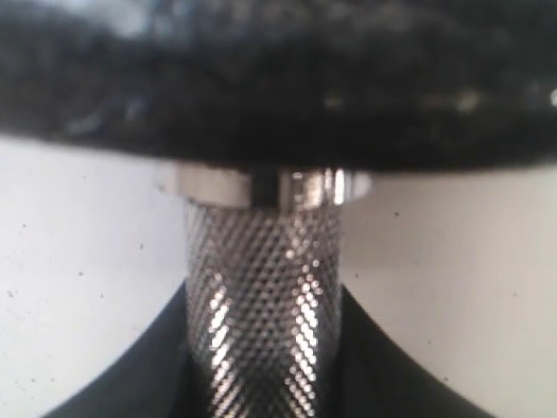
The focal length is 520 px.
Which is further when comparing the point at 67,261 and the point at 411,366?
the point at 67,261

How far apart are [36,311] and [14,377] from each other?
0.020 metres

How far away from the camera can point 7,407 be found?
0.459 ft

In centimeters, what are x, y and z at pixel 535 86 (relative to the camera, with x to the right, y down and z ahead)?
(6.3, -3.0, 13.2)

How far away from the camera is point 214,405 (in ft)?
0.260

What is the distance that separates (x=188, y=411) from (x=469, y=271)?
0.262ft

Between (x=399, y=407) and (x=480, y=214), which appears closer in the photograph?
(x=399, y=407)

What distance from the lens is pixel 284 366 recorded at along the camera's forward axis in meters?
0.078

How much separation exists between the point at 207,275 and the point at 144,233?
0.173 feet

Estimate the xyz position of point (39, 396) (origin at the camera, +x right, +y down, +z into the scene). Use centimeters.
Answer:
(-6.3, 4.9, 13.9)

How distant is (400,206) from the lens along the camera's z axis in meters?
0.127

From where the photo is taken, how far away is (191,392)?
0.081 m

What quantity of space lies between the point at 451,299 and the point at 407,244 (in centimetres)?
1.8

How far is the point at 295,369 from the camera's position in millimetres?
79

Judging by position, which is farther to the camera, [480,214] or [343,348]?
[480,214]

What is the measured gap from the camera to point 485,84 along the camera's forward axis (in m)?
0.125

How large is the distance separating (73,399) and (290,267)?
34mm

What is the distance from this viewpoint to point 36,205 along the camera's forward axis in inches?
4.92

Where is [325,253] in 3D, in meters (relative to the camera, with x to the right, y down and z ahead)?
(0.007, 0.007, 0.080)

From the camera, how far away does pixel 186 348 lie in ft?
0.276

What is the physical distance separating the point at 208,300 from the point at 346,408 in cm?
2.4
